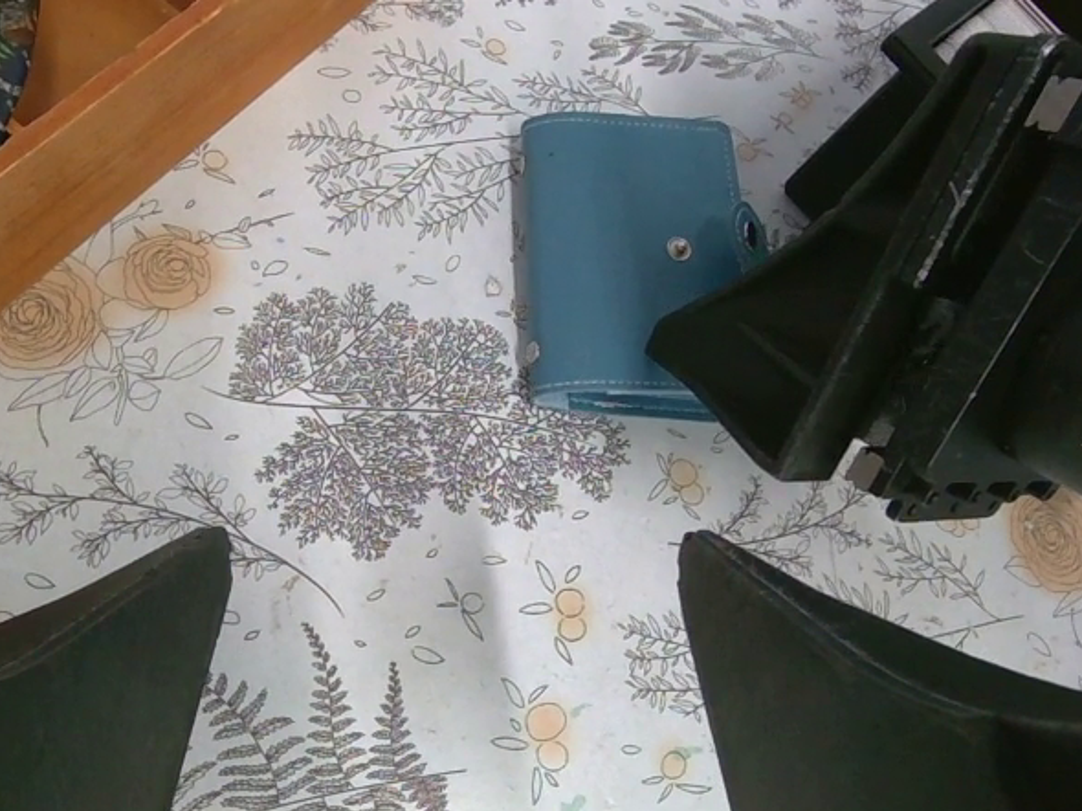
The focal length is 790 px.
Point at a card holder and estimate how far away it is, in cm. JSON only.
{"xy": [644, 233], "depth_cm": 26.9}
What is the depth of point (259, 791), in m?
0.22
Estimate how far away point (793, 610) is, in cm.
10.2
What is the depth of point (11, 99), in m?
0.20
